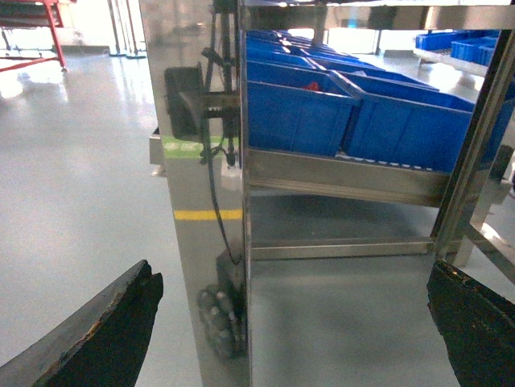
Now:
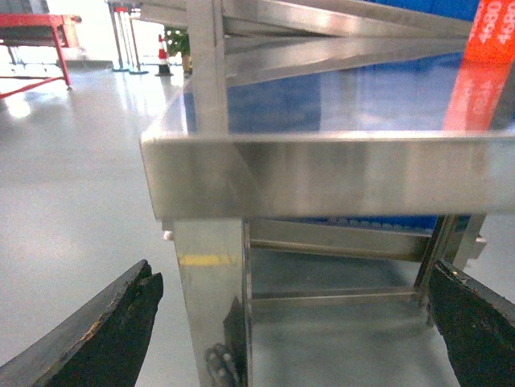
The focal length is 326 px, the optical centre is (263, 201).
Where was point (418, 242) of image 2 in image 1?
[436, 182]
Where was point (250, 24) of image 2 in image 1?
out of view
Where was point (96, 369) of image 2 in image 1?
on the gripper
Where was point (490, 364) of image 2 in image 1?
on the gripper
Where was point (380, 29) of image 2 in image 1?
out of view
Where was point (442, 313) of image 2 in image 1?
on the gripper
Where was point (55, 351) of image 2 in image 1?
on the gripper
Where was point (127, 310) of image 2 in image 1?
on the gripper
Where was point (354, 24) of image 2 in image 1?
out of view
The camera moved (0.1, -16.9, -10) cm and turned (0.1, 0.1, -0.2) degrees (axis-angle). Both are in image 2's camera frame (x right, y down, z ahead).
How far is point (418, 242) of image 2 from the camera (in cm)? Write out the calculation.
Match in image 1: (436, 182)
Lens distortion: small
Without the rotation = (436, 182) rotated by (-0.1, -0.1, 0.2) degrees = (435, 183)
Parallax in y = 183 - 242 = -59 px
Pixels from centre = 183 - 201 = -18 px
Depth = (focal length * move down - pixels from centre * move ahead) / parallax = (326 * (-16.9) - (-18) * (-10)) / (-59) = (-5509.4 - 180) / (-59) = -5689.4 / (-59) = 96.4 cm
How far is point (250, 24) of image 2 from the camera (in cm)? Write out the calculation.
Match in image 1: out of view, so can't triangulate
Estimated depth ~ 65.8 cm
